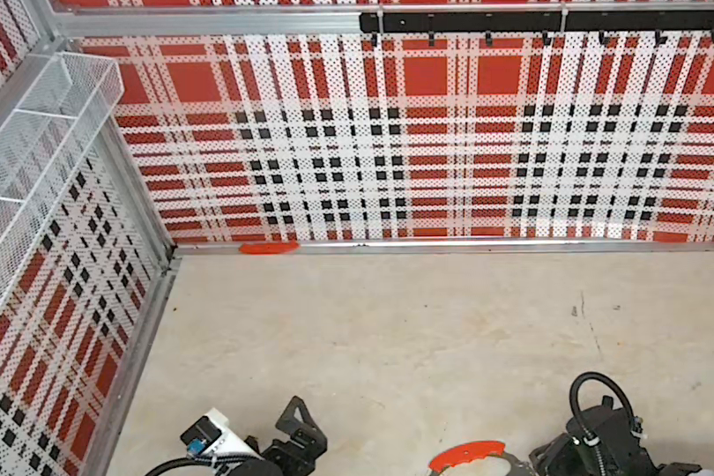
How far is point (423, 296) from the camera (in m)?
1.176
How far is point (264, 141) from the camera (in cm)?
112.0
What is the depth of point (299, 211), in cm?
125.1
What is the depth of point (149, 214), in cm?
118.5
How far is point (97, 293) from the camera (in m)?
1.073
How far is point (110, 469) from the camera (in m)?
0.957
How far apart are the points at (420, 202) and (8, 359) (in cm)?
71.7
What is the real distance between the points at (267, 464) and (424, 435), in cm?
35.2
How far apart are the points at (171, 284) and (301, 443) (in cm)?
58.8
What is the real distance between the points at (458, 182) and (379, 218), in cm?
17.8
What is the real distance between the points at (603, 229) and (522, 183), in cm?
20.6
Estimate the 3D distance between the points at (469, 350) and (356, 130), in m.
0.423
